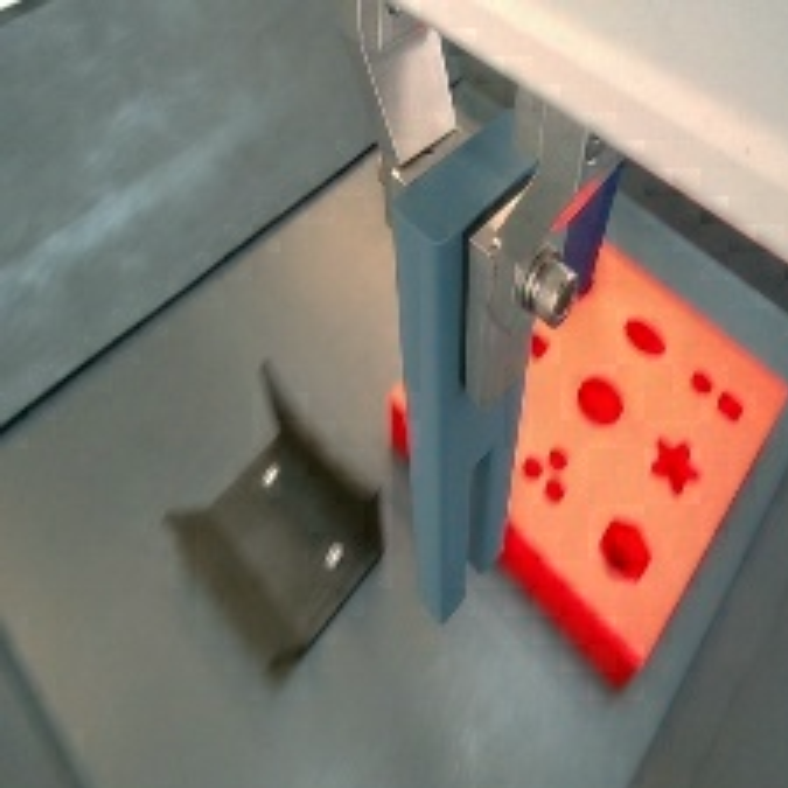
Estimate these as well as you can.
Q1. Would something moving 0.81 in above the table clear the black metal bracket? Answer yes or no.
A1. No

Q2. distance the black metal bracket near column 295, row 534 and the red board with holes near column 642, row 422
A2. ~10.8 in

